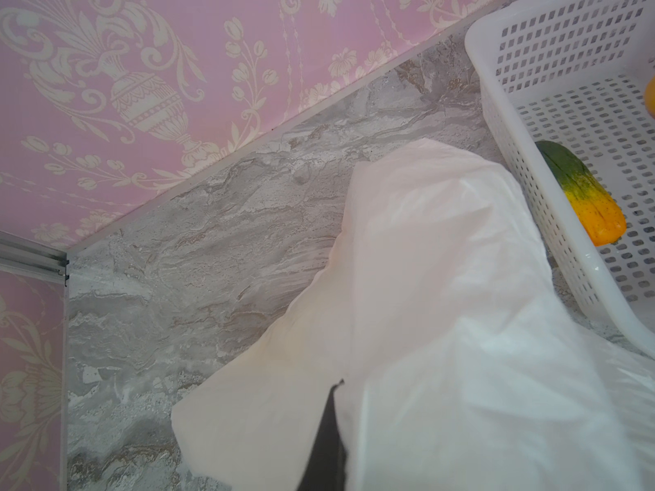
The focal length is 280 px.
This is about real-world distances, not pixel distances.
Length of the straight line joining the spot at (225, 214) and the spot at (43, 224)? approximately 30.8 centimeters
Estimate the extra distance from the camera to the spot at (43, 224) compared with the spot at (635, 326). approximately 31.5 centimeters
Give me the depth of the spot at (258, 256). approximately 39.5 centimeters
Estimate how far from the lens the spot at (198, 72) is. approximately 38.5 centimeters
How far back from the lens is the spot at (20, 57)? approximately 31.5 centimeters
